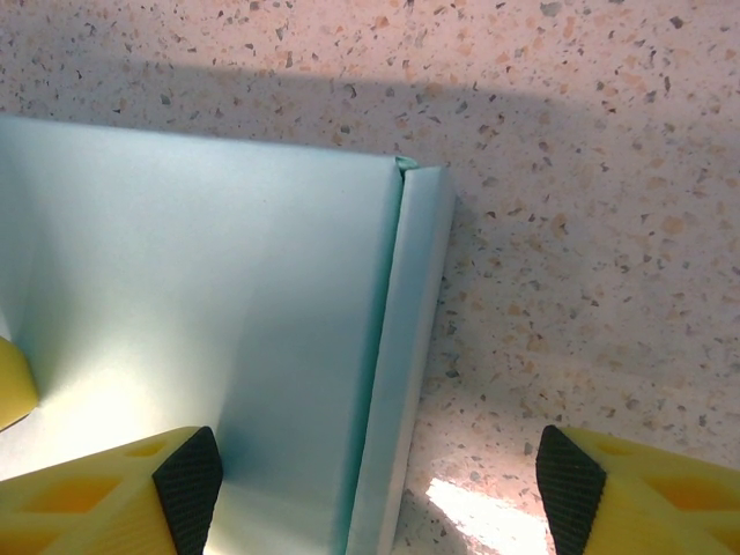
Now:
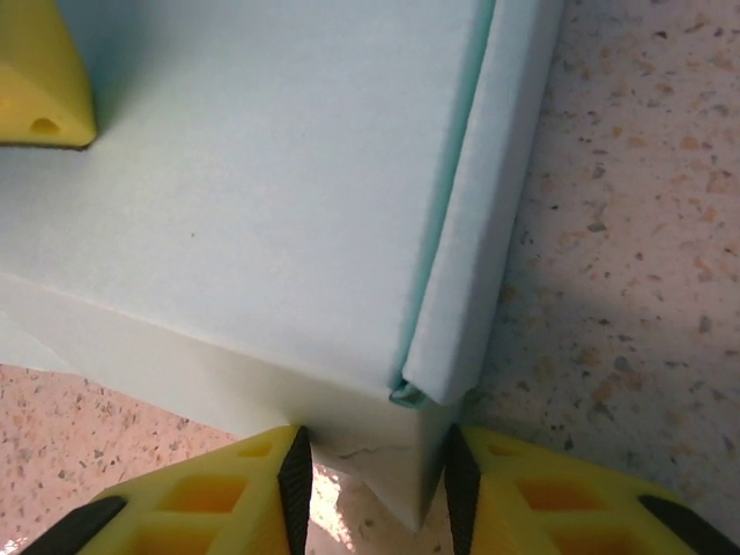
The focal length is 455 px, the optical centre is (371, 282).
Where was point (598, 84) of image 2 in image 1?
[447, 254]
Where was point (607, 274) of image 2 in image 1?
[462, 411]
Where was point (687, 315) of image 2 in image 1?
[516, 442]
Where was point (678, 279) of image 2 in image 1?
[509, 415]
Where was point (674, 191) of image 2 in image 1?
[505, 348]
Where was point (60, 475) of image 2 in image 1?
out of view
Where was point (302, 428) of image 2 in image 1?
on the gripper
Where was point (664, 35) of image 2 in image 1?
[493, 215]
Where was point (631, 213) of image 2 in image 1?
[476, 364]
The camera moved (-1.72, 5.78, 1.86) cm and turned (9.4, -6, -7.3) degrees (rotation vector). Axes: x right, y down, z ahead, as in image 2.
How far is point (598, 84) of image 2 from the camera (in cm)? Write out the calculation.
Match in image 1: (447, 254)
Lens distortion: small
Without the rotation = (447, 254) rotated by (-9.4, 6, 7.3) degrees = (496, 342)
Disparity in y = 342 - 84 = 258 px
Pixels from centre = 342 - 282 = 60 px
Depth = (focal length * move down - pixels from centre * move ahead) / disparity = (455 * 5.78 - 60 * 1.86) / 258 = (2629.9 - 111.6) / 258 = 2518.3 / 258 = 9.8 cm
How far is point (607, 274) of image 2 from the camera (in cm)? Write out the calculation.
Match in image 1: (462, 411)
Lens distortion: small
Without the rotation = (462, 411) rotated by (-9.4, 6, 7.3) degrees = (497, 516)
Disparity in y = 516 - 274 = 242 px
Pixels from centre = 516 - 282 = 234 px
Depth = (focal length * move down - pixels from centre * move ahead) / disparity = (455 * 5.78 - 234 * 1.86) / 242 = (2629.9 - 435.24) / 242 = 2194.66 / 242 = 9.1 cm
